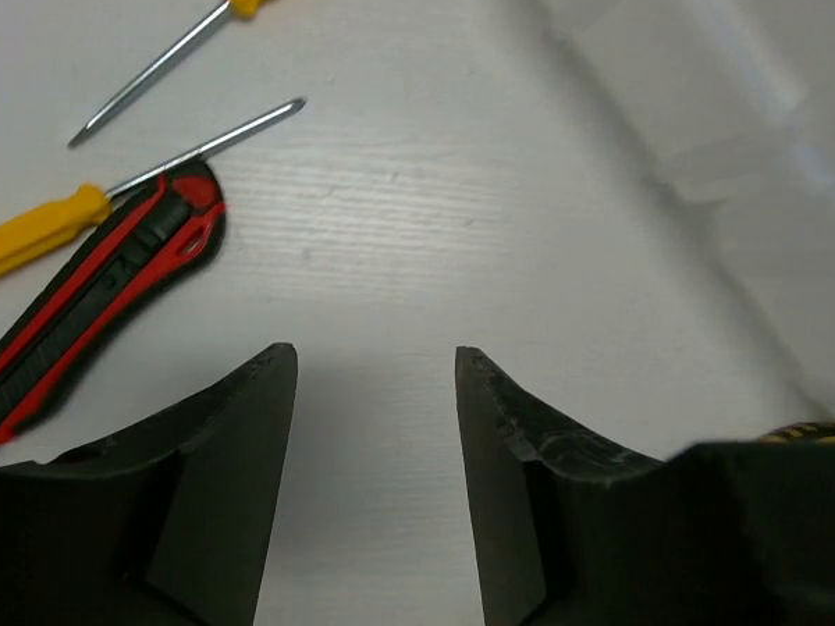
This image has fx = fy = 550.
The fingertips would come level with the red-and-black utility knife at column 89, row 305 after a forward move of 5 cm.
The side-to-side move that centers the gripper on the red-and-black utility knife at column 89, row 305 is 12 cm left.
